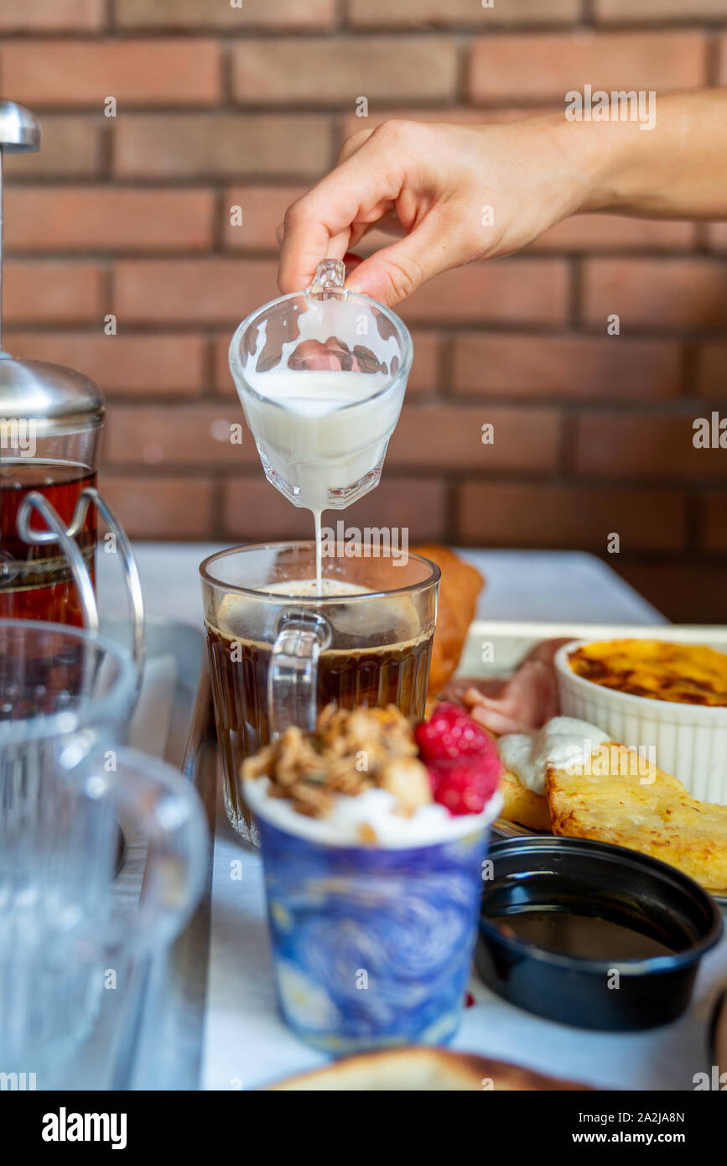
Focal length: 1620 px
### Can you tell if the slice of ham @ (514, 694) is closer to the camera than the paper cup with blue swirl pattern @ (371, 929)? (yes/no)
No.

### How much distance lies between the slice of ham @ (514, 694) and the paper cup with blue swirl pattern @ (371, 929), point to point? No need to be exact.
27 centimeters.

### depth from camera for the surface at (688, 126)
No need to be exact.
85 centimeters.

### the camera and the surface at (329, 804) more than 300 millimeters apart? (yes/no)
Yes.

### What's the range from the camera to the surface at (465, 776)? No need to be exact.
49 centimeters.

